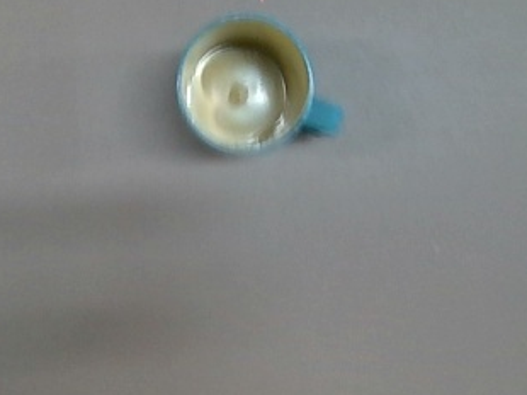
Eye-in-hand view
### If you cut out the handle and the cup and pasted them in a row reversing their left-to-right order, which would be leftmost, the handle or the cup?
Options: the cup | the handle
the handle

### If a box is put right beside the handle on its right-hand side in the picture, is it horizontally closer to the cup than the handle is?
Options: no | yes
no

